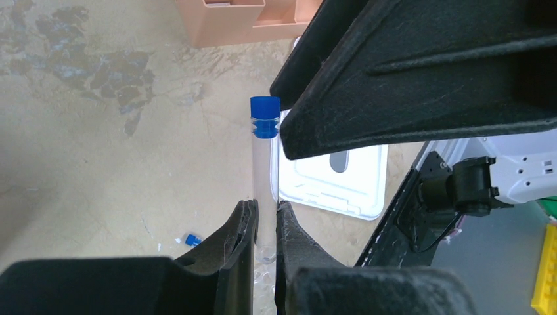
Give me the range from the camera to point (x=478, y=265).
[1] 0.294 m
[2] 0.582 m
[2]

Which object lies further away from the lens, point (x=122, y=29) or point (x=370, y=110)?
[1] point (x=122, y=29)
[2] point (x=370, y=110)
[1]

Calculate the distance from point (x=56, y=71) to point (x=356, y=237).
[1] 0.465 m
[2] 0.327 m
[1]

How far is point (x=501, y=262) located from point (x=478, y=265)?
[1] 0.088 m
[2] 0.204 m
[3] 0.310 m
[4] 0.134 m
[1]

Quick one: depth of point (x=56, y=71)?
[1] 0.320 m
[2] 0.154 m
[1]

